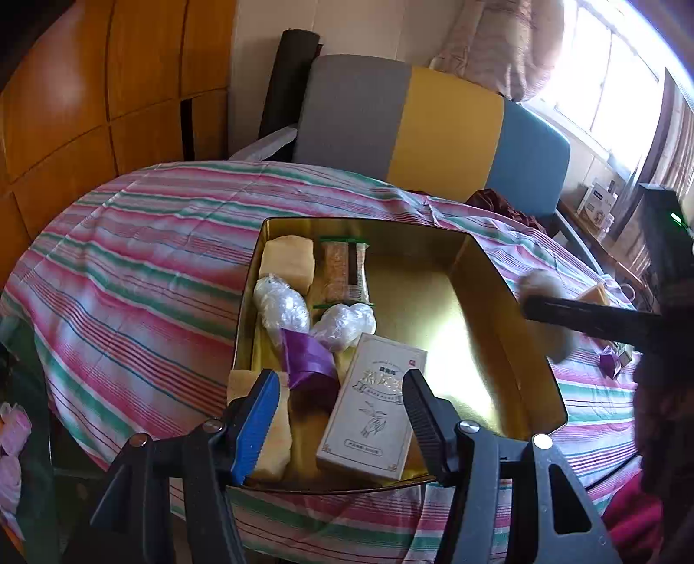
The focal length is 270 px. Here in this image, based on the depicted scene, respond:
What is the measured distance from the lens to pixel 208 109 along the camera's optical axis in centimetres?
87.5

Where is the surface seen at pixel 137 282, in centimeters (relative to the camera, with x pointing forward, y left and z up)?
(26.7, 25.9, 2.7)

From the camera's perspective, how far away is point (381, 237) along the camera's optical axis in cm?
33.3

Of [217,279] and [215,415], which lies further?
[217,279]

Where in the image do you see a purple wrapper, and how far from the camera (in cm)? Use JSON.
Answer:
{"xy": [305, 357], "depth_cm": 18.1}

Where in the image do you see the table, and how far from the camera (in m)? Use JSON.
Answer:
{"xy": [130, 269], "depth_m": 0.278}

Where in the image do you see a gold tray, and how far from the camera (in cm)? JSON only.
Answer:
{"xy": [512, 300], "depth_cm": 25.6}

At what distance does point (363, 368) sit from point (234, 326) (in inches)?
5.71

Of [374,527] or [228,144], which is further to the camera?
[228,144]

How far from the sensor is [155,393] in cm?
18.6

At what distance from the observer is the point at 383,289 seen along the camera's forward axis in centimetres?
31.1

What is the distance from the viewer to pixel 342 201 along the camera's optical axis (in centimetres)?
44.2

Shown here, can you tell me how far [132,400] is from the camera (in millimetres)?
175

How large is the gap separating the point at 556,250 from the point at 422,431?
662 mm

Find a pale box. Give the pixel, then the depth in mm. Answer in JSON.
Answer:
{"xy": [371, 408], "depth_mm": 155}

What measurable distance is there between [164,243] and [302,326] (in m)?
0.270

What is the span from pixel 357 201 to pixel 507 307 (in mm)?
308

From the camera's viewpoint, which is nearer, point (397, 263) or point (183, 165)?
point (397, 263)

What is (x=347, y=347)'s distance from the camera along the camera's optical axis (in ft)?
0.743

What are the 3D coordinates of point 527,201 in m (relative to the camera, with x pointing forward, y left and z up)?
(0.837, -0.758, 0.418)

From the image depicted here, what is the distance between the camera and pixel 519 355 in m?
0.240
